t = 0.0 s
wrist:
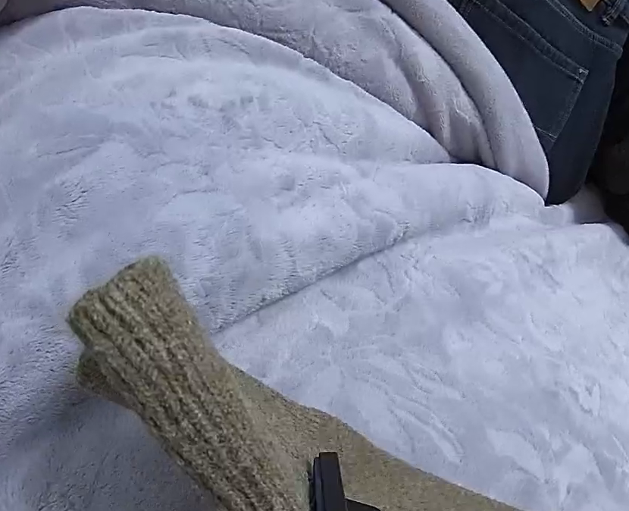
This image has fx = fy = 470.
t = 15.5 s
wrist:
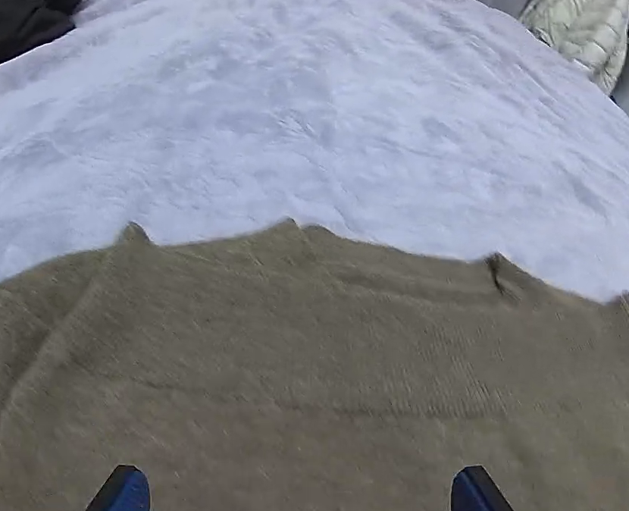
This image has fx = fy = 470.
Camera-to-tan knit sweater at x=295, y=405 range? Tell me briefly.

0.186 m from the camera.

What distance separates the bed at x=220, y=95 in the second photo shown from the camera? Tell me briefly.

0.361 m, roughly.

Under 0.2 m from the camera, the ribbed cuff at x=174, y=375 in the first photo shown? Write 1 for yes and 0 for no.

1

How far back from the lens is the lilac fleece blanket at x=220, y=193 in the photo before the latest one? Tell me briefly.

0.191 m, roughly.

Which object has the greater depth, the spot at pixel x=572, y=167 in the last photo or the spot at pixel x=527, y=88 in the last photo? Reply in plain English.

The spot at pixel x=527, y=88 in the last photo, by depth.

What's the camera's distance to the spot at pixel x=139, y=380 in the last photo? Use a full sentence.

The camera is 0.173 m from the spot at pixel x=139, y=380 in the last photo.

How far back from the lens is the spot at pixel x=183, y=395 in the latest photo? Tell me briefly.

Close to 0.175 m.

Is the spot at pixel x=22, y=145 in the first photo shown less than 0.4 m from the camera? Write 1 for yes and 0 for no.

1

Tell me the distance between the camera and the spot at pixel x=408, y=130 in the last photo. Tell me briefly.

It's about 0.408 m away.

